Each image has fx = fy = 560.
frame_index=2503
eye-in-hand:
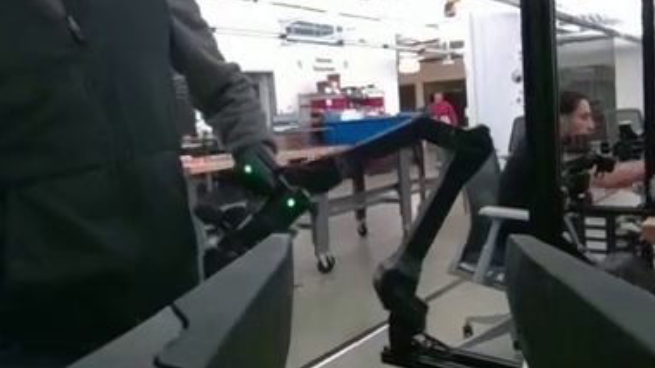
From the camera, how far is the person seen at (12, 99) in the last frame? 645 mm
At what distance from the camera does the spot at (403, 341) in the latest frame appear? 922 mm
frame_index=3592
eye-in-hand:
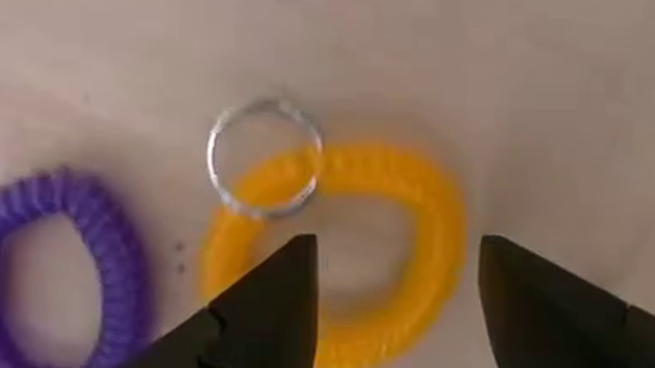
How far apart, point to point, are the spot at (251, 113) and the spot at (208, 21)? 20 mm
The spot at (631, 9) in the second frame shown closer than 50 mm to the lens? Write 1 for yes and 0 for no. 0
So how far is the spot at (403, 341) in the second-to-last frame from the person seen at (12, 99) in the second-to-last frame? 656 mm
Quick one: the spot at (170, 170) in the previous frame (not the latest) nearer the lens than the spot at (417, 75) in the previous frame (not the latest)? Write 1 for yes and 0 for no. 1
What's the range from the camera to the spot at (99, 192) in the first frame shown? 705 mm
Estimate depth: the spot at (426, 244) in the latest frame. 116 mm
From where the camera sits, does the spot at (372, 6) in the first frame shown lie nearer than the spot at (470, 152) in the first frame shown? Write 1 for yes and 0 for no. 0
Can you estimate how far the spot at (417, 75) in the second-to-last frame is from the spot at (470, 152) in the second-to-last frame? 4522 mm
